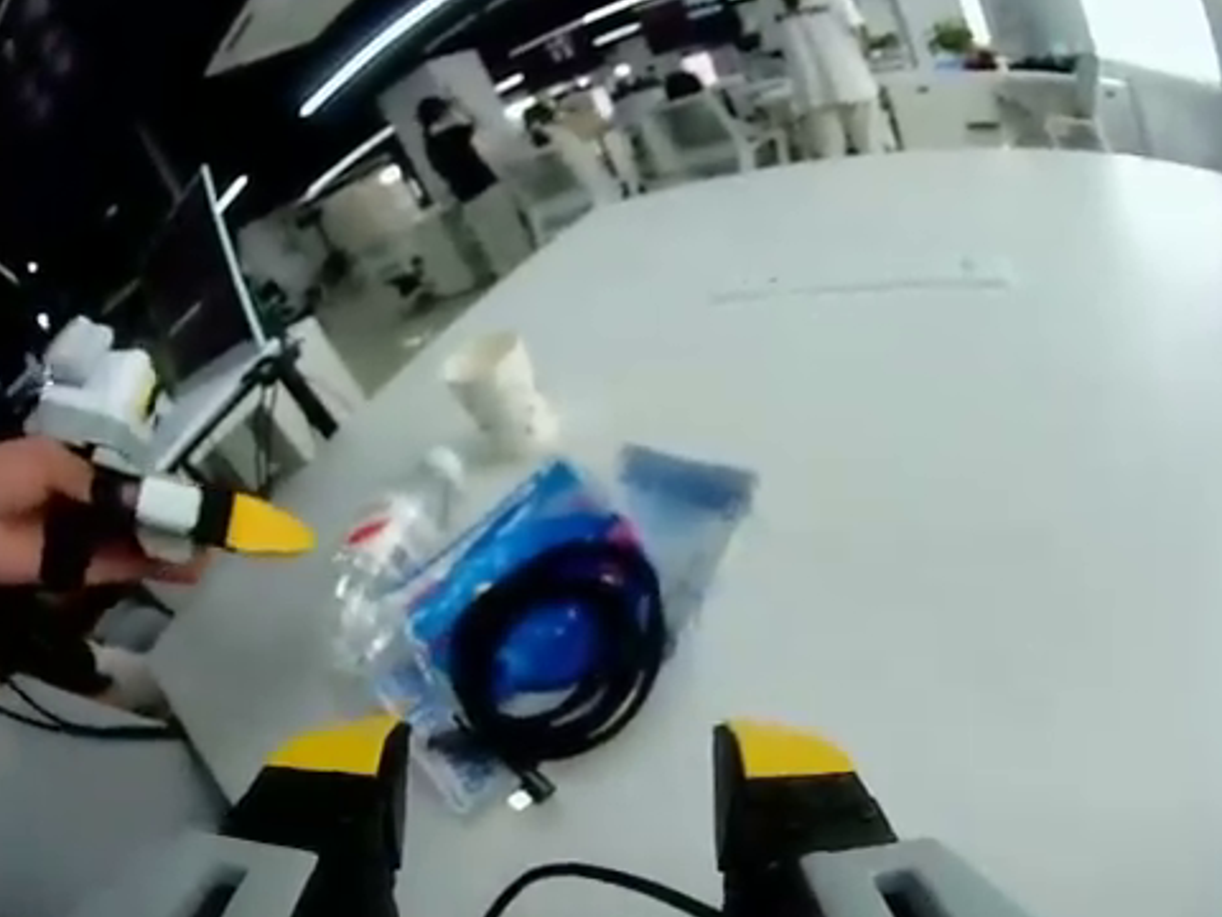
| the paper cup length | 10.0 cm |
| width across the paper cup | 5.2 cm |
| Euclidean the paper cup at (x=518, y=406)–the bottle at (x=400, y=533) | 12.9 cm |
